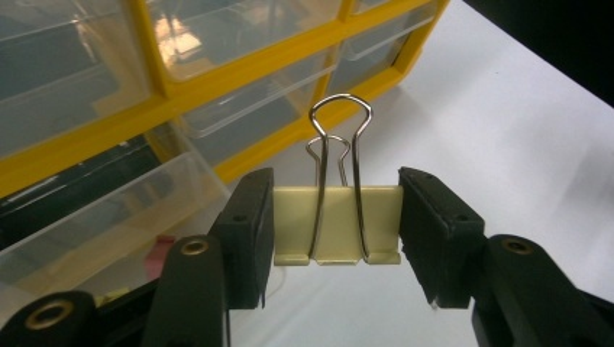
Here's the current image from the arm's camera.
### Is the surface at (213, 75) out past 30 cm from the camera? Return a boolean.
False

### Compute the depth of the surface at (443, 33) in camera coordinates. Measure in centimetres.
42.9 cm

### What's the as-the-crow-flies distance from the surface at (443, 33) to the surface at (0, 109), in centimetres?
46.6 cm

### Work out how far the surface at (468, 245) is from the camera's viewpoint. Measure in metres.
0.071 m

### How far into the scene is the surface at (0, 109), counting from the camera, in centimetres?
11.1 cm

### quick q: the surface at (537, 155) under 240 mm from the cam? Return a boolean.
False

